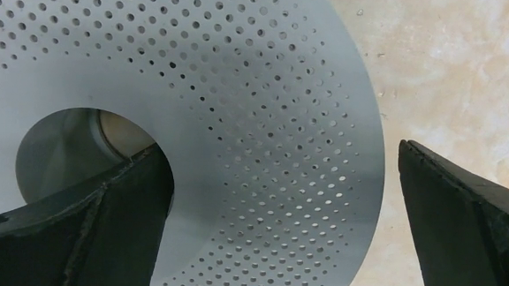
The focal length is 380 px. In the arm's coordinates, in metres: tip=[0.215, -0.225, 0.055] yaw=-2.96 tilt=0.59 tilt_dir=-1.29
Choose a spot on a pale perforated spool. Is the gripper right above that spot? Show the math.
Pale perforated spool: pixel (116, 2)
Where the gripper would land: (287, 151)
Gap right in the picture: about -0.049 m
Gap up in the picture: about 0.057 m
Picture right, in the arm's axes = (cos(yaw), sin(yaw)) = (cos(-2.96), sin(-2.96)) = (-0.984, -0.181)
Picture up, in the arm's axes = (-sin(yaw), cos(yaw)) = (0.181, -0.984)
Move = gap right * picture right + gap up * picture up = -0.049 * (-0.984, -0.181) + 0.057 * (0.181, -0.984) = (0.059, -0.047) m
New position = tip + move = (0.215, -0.225) + (0.059, -0.047) = (0.274, -0.272) m
Distance to move = sqrt(0.059^2 + (-0.047)^2) = 0.075 m
Lined up (within 0.02 m)? 0.075 >= 0.02, so no
